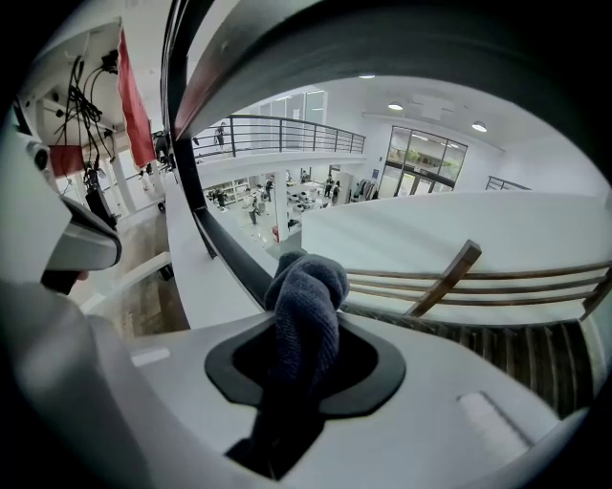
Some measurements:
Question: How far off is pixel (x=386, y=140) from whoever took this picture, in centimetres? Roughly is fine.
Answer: about 546 centimetres

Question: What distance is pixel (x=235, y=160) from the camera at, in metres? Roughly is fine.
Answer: about 2.43 metres

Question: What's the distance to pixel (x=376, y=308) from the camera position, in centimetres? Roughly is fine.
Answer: about 190 centimetres

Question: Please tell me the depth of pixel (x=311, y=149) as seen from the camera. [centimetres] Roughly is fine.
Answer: about 426 centimetres

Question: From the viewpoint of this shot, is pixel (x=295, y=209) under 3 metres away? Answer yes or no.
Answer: no

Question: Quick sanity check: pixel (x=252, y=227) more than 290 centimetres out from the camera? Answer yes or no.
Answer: yes

